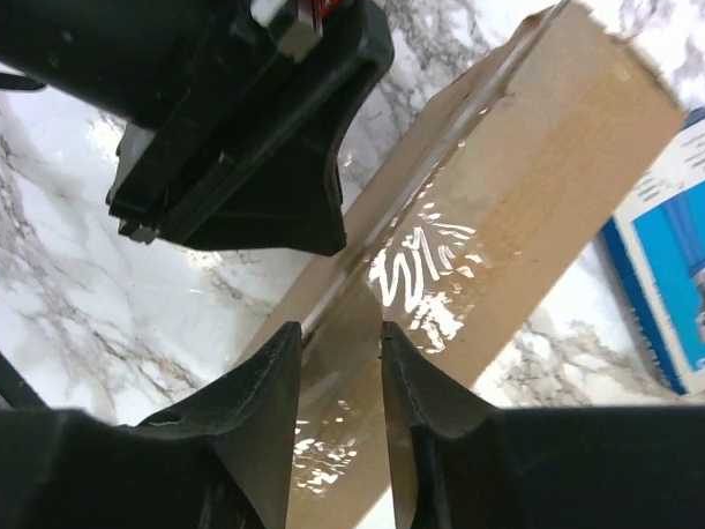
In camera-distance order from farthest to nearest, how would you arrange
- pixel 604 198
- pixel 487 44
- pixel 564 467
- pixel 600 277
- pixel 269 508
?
pixel 600 277, pixel 487 44, pixel 604 198, pixel 269 508, pixel 564 467

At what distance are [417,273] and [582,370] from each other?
0.283m

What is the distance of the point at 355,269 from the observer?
6.08 inches

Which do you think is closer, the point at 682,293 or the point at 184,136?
the point at 184,136

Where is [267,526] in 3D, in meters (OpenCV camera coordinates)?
(-0.018, 0.056, 0.096)

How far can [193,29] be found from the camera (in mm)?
108

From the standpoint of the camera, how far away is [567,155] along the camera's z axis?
0.152 meters

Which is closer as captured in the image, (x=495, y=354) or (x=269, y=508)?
(x=269, y=508)

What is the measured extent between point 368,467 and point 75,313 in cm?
27.4

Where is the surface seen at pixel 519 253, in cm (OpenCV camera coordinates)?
(5.8, -0.4, 15.5)

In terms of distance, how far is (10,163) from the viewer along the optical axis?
320 millimetres

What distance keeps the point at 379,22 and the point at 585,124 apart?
0.085 meters

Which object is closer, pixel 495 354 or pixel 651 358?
pixel 495 354

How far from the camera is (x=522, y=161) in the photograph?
150 mm

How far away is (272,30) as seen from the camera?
96mm

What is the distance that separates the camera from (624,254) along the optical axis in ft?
1.060

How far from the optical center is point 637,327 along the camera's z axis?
36.1 centimetres

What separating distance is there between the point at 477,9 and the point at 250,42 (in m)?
0.281

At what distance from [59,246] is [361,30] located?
31.7cm

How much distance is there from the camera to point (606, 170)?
0.504ft

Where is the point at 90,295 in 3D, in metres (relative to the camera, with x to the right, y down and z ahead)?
(-0.194, 0.023, 0.336)

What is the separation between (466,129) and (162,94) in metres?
0.092

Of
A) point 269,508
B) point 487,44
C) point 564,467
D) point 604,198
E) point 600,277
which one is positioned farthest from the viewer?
point 600,277
